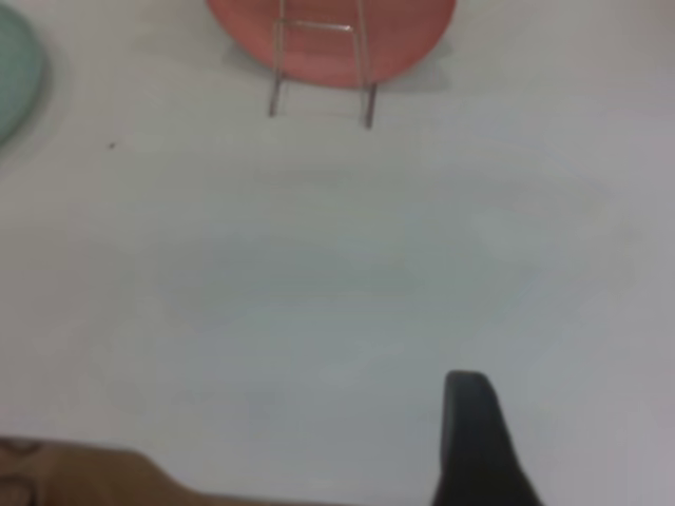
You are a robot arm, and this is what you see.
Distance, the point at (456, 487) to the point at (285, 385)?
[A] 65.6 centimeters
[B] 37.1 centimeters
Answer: [B] 37.1 centimeters
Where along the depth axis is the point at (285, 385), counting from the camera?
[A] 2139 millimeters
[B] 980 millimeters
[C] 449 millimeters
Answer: [C] 449 millimeters
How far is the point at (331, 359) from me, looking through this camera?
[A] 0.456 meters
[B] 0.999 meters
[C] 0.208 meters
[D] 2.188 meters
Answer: [A] 0.456 meters
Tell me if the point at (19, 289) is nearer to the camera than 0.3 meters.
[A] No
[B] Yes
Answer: [A] No
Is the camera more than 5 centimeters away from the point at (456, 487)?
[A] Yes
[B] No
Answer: [A] Yes
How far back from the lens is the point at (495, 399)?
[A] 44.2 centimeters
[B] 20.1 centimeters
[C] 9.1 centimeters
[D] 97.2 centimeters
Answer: [A] 44.2 centimeters
